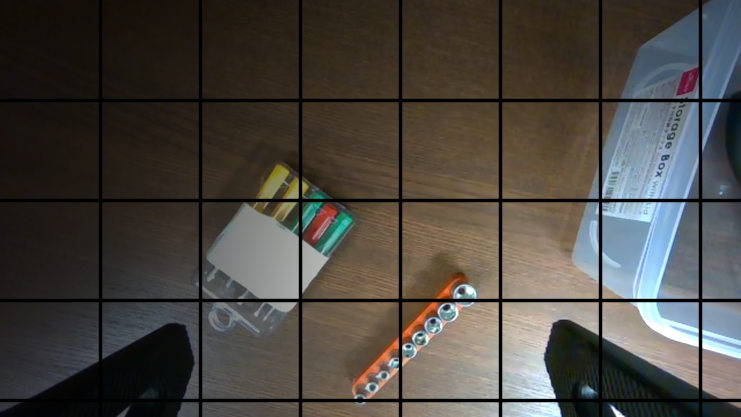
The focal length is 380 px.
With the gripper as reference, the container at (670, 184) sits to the right.
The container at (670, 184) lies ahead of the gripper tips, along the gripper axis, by 3 in.
